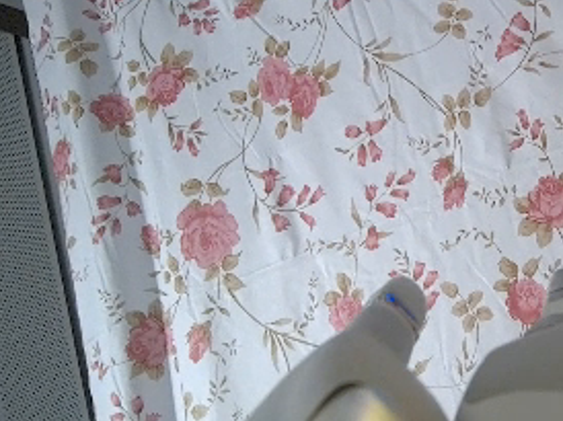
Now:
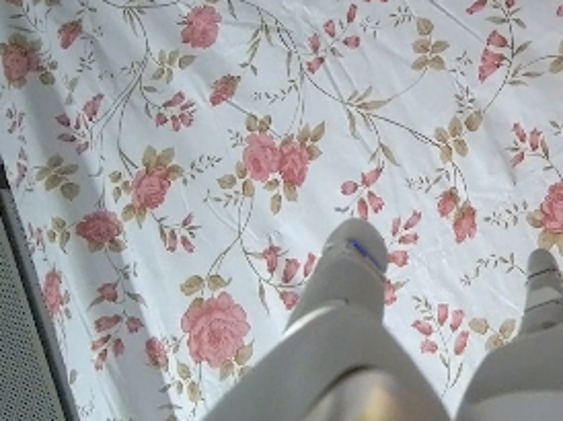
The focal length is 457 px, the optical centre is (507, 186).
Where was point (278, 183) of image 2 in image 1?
[286, 111]
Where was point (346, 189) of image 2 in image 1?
[349, 133]
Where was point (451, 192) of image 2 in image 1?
[447, 159]
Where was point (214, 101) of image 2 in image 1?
[238, 14]
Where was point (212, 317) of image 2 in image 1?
[206, 221]
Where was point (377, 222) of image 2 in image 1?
[373, 171]
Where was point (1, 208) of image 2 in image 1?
[20, 56]
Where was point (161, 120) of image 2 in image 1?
[184, 20]
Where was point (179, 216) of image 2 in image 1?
[189, 119]
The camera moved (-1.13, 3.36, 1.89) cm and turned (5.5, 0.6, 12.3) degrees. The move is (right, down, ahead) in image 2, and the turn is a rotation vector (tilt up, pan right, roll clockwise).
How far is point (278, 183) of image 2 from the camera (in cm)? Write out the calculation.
Same point in image 1: (286, 111)
Lens distortion: small, but non-square pixels can throw off triangulation
Depth by eye ~ 58.1 cm
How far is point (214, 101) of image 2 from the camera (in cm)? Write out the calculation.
Same point in image 1: (238, 14)
Lens distortion: small, but non-square pixels can throw off triangulation
Depth by eye ~ 61.8 cm
